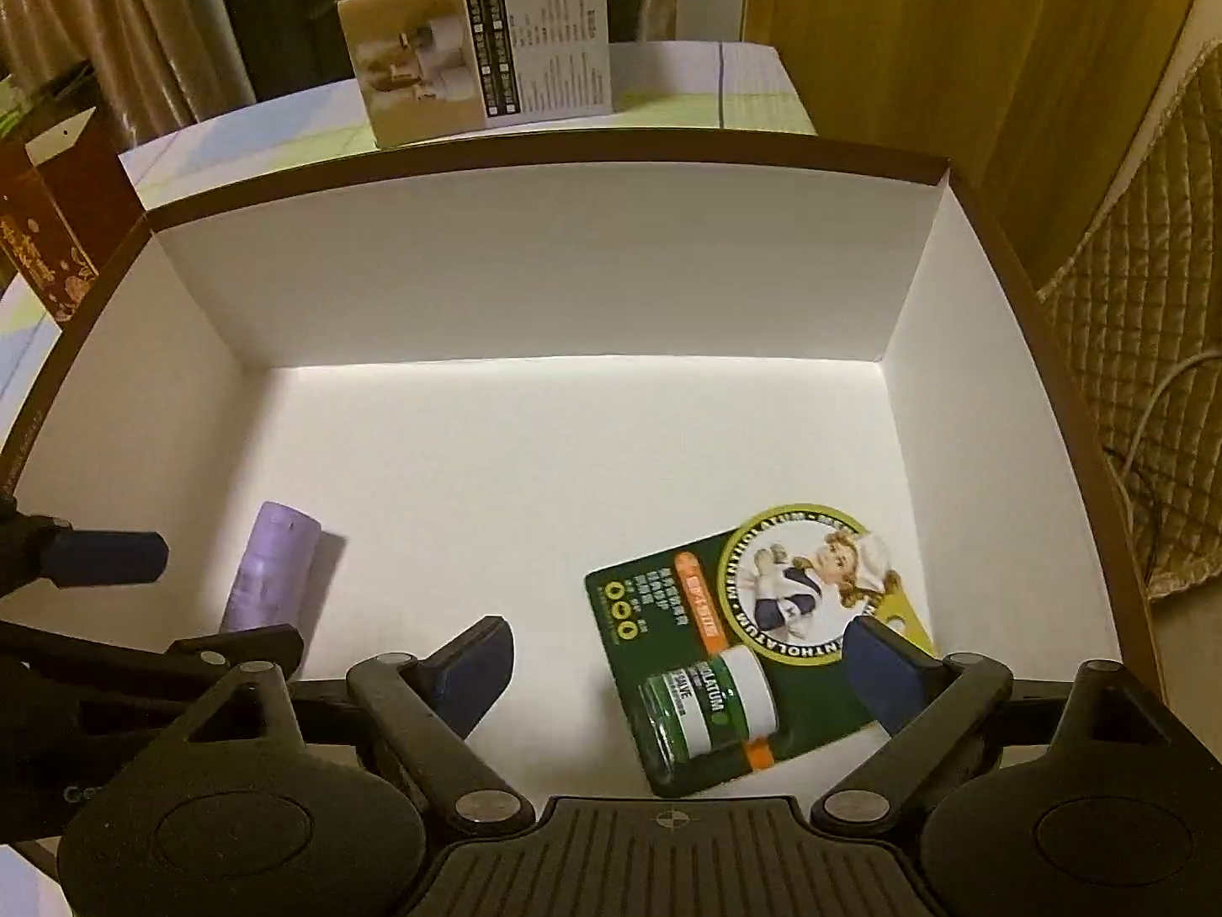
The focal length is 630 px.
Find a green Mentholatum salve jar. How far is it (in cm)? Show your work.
Location: (717, 702)
Edge pixels: (650, 726), (767, 685)
Size in pixels = sqrt((767 - 650)**2 + (726 - 685)**2) = 124 px
Physical size ~ 3.8 cm
Distance = focal length * physical size / size in pixels = 630 * 3.8 / 124 = 19.3 cm
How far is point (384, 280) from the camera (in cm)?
24.0
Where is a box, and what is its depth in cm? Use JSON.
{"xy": [470, 34], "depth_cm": 32.8}
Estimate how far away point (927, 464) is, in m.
0.236
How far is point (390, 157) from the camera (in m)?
0.193
